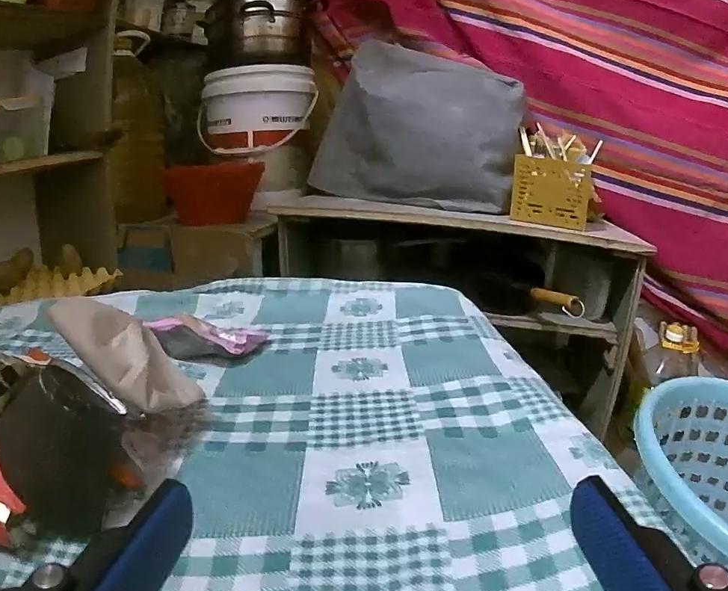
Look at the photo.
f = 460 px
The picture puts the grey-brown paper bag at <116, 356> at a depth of 25.0 cm.
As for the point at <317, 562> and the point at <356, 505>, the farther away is the point at <356, 505>.
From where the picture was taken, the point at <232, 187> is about 92.6 cm away.
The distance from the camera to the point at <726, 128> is 93.8 cm.
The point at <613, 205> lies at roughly 108.1 cm from the camera.
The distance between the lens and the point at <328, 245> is 104.2 cm.
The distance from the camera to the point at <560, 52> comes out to 100.2 cm.
